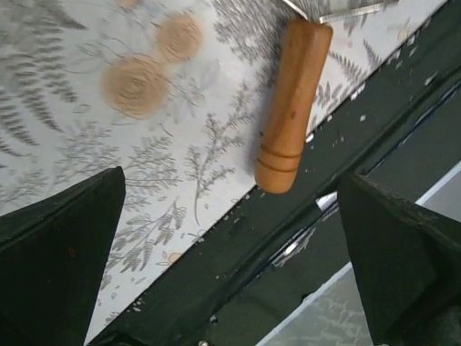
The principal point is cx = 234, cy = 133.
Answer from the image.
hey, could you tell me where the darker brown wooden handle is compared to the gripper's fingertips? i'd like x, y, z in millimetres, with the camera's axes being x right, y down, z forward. (46, -77, 84)
